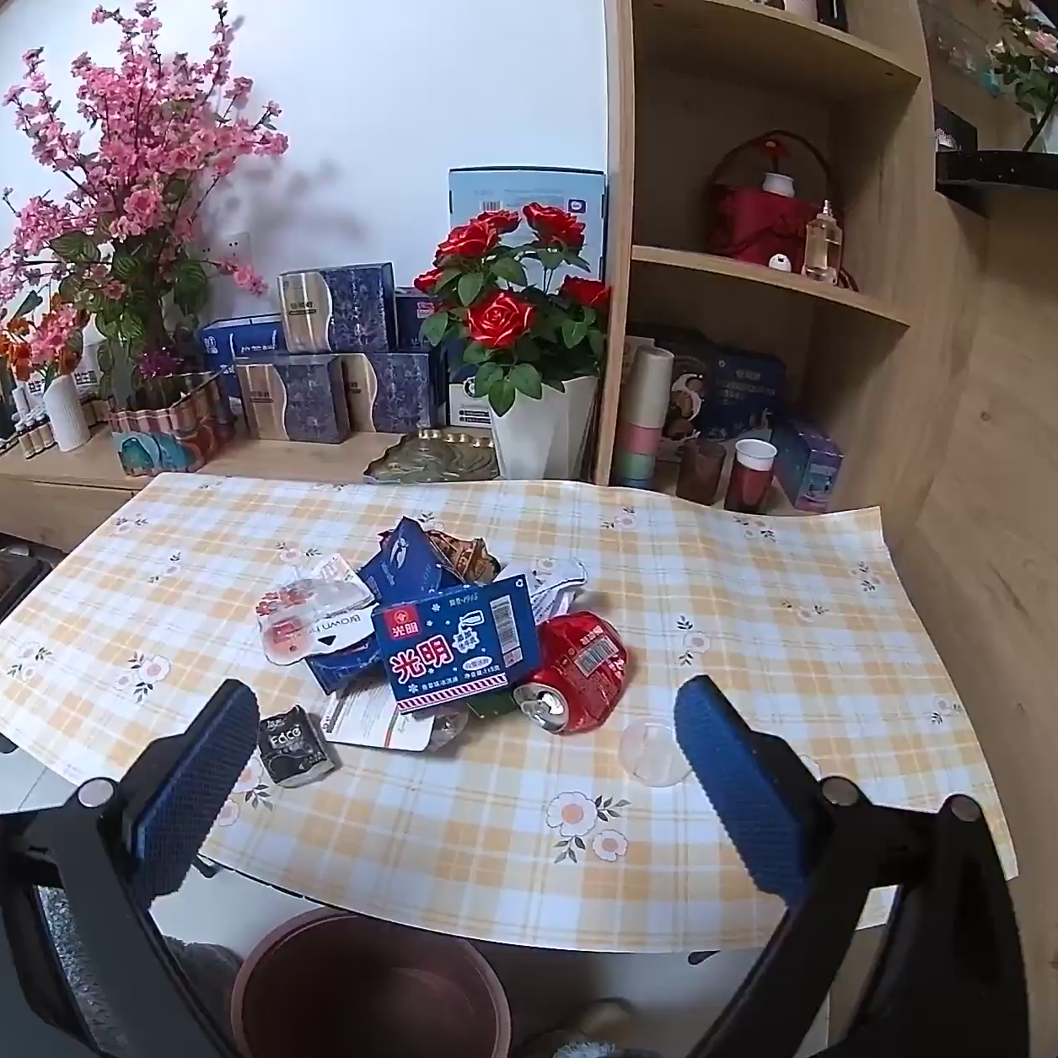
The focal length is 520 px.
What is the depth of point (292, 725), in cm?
39.5
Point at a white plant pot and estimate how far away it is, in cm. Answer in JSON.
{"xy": [62, 397], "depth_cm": 98.9}
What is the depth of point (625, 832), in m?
0.34
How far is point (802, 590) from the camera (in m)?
0.55
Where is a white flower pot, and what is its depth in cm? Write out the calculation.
Location: (540, 435)
Endpoints: (493, 430), (588, 427)
Span in the image = sqrt((588 - 493)^2 + (430 - 427)^2) = 95 px
True span ≈ 13.9 cm
Distance = focal length * true span / span in the image = 520 * 13.9 / 95 = 76.1 cm
